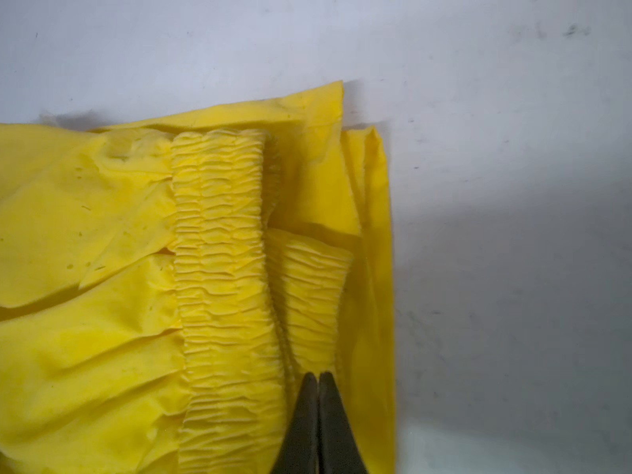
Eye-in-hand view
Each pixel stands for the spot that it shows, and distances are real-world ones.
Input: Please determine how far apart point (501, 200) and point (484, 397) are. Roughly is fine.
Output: around 9 cm
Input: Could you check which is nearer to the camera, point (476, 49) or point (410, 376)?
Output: point (410, 376)
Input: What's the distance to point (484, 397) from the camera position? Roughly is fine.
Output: around 12 cm
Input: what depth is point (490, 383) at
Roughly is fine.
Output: around 12 cm
